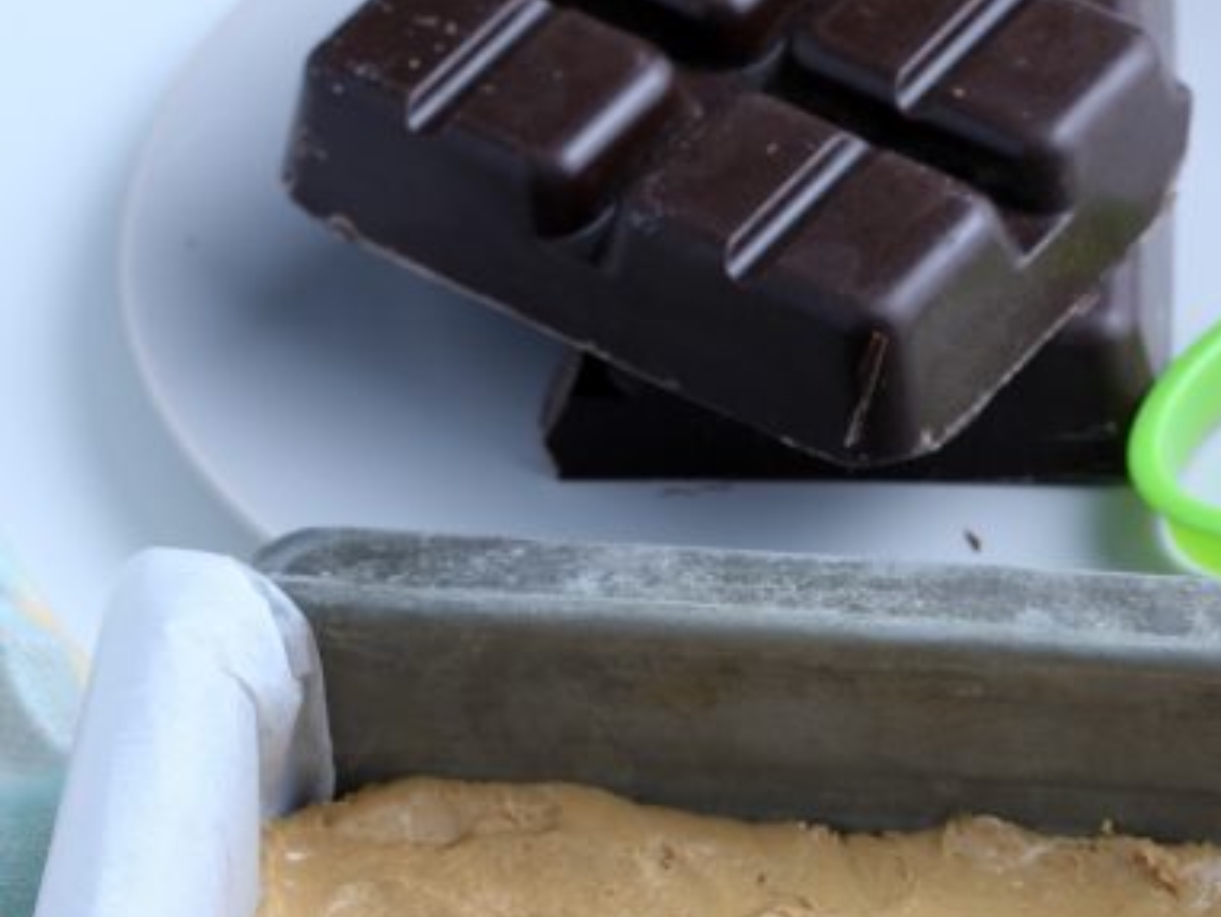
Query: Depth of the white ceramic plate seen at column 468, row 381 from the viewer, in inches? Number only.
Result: 33.1
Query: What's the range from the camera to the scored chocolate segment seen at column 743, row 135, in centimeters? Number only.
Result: 80.4
